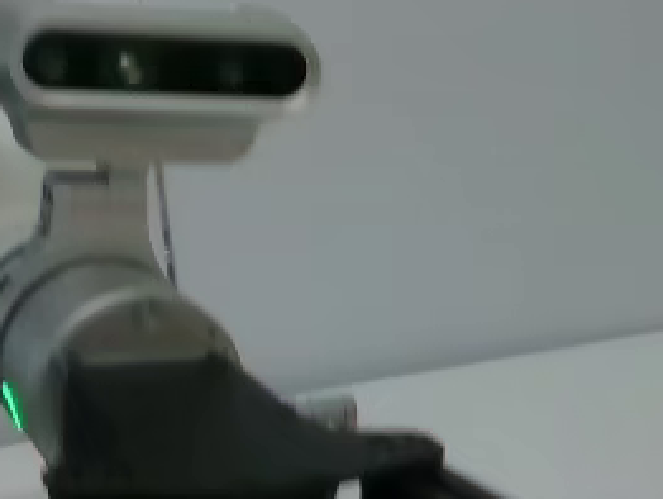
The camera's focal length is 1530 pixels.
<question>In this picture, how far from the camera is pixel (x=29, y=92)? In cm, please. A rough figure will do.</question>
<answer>37</answer>
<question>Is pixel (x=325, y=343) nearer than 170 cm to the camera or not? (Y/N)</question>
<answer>Y</answer>
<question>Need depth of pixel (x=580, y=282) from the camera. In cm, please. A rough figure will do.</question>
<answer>95</answer>
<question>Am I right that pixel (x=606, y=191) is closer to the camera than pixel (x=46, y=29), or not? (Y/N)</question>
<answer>N</answer>
